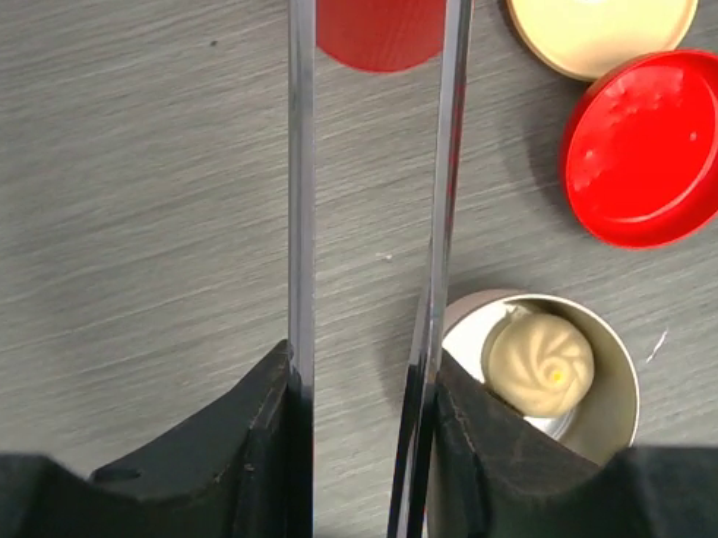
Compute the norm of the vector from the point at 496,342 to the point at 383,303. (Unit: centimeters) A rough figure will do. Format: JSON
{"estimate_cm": 7}
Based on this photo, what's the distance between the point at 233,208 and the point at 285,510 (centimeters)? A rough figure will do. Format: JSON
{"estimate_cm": 28}
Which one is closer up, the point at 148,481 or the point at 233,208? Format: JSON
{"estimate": "point at 148,481"}
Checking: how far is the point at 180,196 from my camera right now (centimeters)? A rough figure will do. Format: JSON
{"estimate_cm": 36}
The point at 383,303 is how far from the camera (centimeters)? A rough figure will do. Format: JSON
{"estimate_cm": 37}
